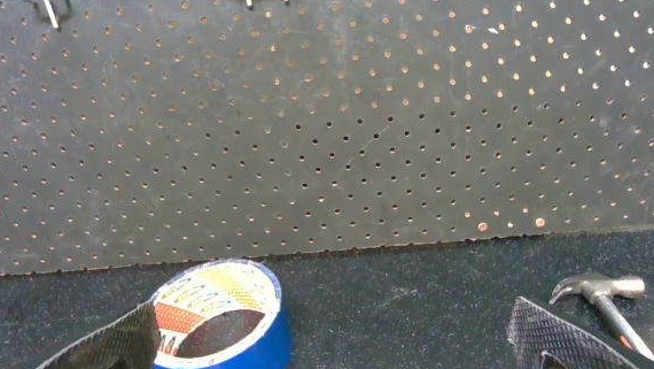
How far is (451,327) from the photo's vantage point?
0.266 m

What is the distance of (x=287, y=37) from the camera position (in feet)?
0.960

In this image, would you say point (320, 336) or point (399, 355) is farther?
point (320, 336)

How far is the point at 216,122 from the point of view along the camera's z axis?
0.315 meters

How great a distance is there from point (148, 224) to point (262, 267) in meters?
0.146

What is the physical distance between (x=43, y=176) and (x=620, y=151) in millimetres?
501

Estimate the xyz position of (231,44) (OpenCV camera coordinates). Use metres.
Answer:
(-0.075, -0.110, 0.296)

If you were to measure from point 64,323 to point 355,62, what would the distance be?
1.043 feet

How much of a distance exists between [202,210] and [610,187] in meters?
0.360

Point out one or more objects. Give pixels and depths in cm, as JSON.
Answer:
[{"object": "blue tape roll", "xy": [224, 322], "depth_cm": 29.1}, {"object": "small hammer", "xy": [606, 300], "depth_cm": 25.5}]

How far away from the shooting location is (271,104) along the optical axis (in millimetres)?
309

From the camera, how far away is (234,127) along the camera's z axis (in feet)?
1.036

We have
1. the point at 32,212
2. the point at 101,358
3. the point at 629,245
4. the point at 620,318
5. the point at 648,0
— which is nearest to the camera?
the point at 101,358

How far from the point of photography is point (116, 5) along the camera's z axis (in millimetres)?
291

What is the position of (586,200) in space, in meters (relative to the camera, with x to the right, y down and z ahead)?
(0.228, 0.014, 0.323)

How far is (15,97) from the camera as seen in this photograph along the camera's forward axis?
0.317 meters

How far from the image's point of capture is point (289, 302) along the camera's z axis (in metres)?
0.301

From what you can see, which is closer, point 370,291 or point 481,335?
point 481,335
